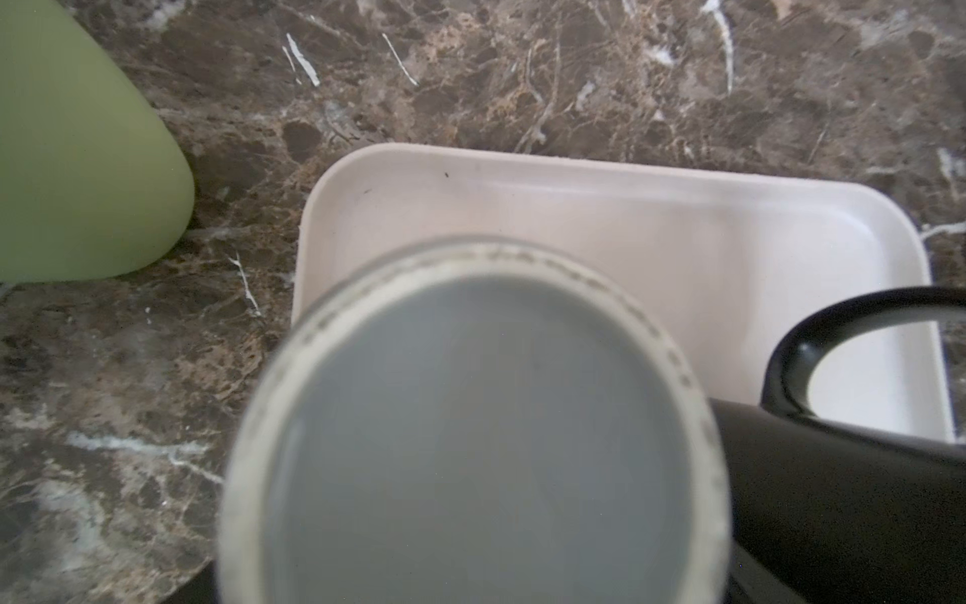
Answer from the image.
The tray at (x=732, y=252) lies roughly 15.1 centimetres from the fingertips.
